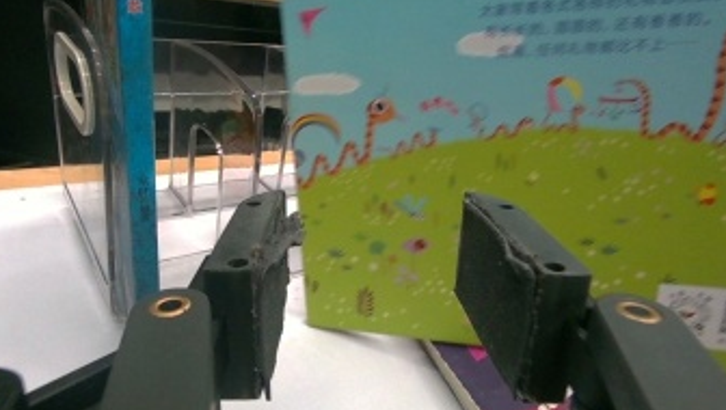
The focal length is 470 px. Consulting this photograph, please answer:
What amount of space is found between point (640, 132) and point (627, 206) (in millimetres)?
33

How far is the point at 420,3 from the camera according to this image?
0.199 meters

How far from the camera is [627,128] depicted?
0.661 ft

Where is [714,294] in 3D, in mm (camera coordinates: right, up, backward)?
(155, -40, -218)

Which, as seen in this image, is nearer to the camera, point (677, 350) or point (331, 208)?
point (677, 350)

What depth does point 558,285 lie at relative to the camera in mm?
73

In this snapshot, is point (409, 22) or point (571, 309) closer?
point (571, 309)

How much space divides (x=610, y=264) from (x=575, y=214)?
0.096ft

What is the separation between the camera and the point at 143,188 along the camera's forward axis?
144mm

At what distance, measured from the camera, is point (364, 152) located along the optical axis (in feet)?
0.748

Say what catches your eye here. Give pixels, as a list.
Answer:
- clear rack (204,115)

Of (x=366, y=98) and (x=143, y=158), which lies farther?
(x=366, y=98)

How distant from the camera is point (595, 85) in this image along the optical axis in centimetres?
19.8

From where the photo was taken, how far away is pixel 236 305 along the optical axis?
7.2 centimetres

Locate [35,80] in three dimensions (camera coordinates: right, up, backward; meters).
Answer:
(-1.007, 0.383, -1.363)

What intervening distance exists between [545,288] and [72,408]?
69mm

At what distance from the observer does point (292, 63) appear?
0.219 meters

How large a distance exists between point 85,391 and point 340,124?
17.9 cm
